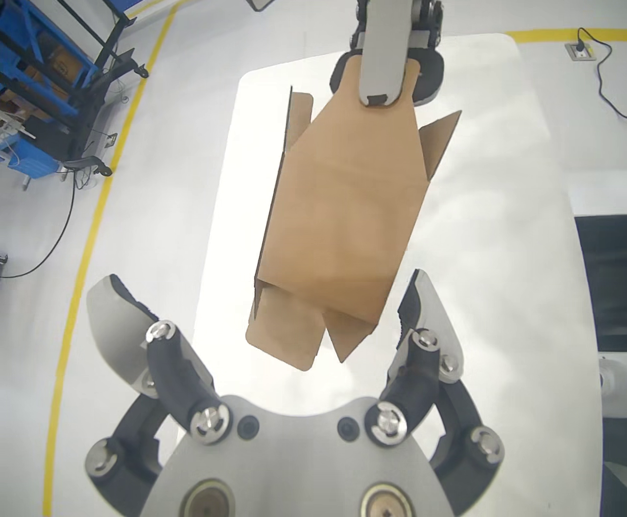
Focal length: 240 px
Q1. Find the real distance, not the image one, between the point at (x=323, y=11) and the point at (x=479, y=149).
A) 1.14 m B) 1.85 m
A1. B)

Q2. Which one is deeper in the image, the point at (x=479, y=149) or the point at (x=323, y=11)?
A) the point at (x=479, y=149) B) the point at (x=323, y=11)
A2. B)

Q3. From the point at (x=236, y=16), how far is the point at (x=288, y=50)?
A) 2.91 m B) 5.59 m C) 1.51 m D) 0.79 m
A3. D)

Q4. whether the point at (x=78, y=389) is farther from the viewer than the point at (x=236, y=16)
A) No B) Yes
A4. A)

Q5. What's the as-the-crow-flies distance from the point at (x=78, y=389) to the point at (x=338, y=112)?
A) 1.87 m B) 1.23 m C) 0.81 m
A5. A)

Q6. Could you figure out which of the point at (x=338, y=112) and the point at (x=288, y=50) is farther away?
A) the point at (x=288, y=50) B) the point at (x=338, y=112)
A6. A)

